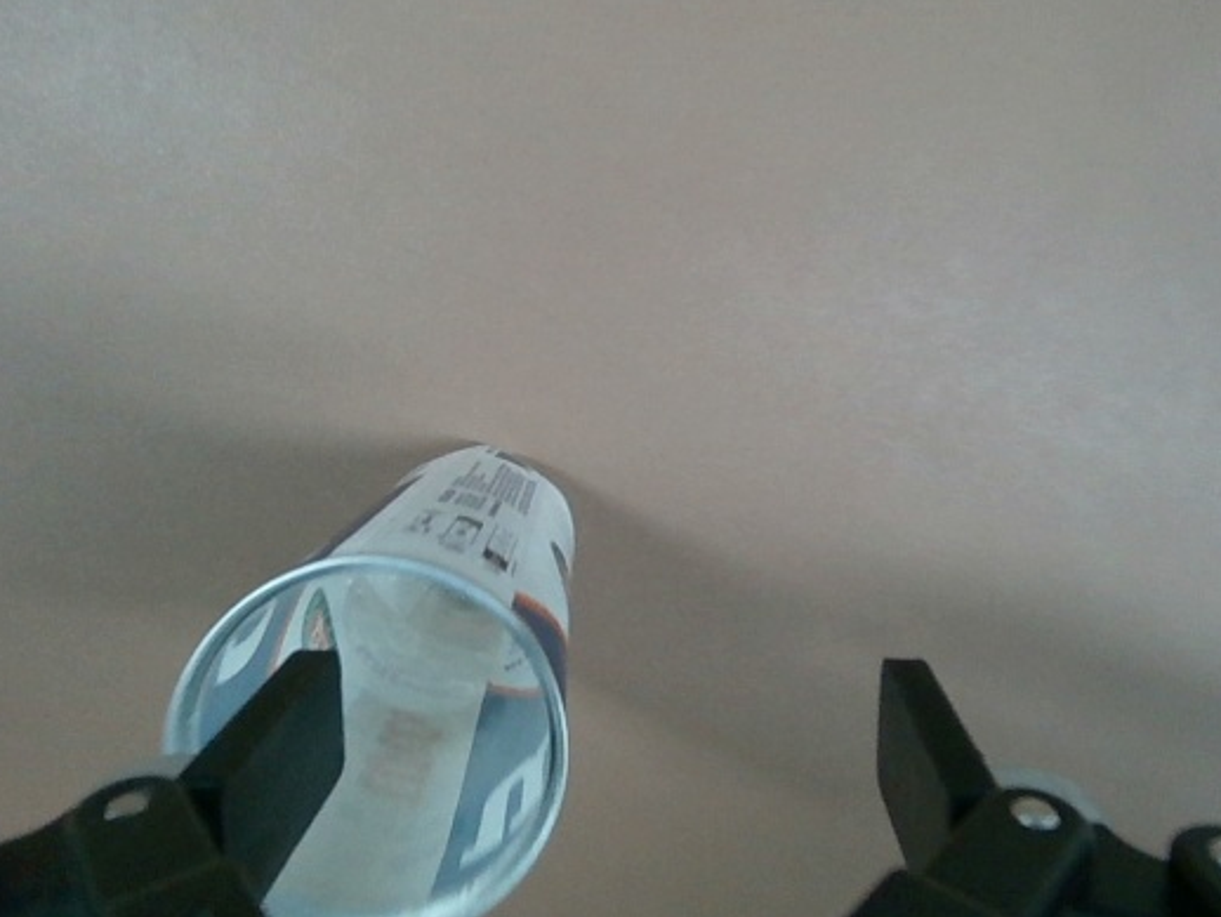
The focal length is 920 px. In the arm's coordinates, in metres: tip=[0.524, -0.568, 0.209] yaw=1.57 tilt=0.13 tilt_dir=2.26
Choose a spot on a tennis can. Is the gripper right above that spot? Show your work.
Tennis can: pixel (463, 590)
Where the gripper would land: (596, 511)
Error right in the image ≈ -0.032 m
Error up in the image ≈ 0.012 m (as if seen from straight overhead; perspective puts the point's pixel below the landing spot)
Image right, in the arm's axes = (cos(yaw), sin(yaw)) = (cos(1.57), sin(1.57)) = (0.001, 1.000)
Image up, in the arm's axes = (-sin(yaw), cos(yaw)) = (-1.000, 0.001)
Move = error right × image right + error up × image up = -0.032 × (0.001, 1.000) + 0.012 × (-1.000, 0.001) = (-0.012, -0.032) m
Goal = tip + move = (0.524, -0.568) + (-0.012, -0.032) = (0.512, -0.600) m
Distance to move = √((-0.012)² + (-0.032)²) = 0.034 m
Lined up (within 0.02 m)? 0.034 ≥ 0.02, so no
